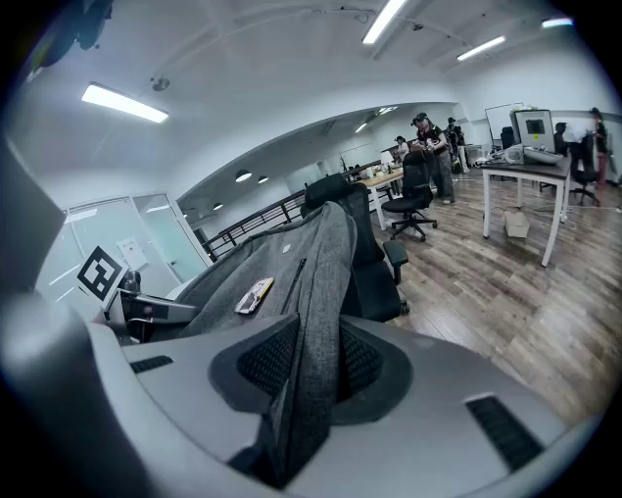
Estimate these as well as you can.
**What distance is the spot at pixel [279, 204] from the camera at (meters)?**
2.948 meters

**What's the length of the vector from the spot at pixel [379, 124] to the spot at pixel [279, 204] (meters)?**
4.926 meters

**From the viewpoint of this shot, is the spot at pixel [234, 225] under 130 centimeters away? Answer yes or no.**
no

